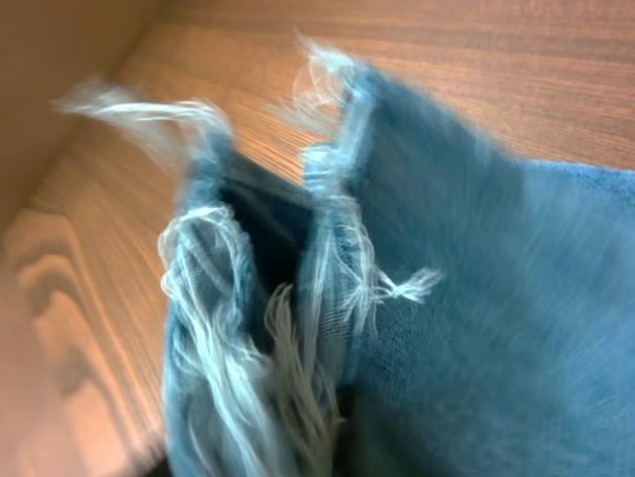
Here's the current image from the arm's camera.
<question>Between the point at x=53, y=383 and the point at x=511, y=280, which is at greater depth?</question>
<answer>The point at x=53, y=383.</answer>
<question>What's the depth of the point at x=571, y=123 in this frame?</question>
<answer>Around 23.6cm.</answer>
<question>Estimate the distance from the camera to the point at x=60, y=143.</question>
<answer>Around 56.8cm.</answer>
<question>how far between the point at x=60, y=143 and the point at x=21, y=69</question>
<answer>Around 10.0cm.</answer>
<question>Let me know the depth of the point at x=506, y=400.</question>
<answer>Around 18.9cm.</answer>
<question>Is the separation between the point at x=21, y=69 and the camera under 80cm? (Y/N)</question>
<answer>Y.</answer>
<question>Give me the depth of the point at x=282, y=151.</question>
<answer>Around 33.9cm.</answer>
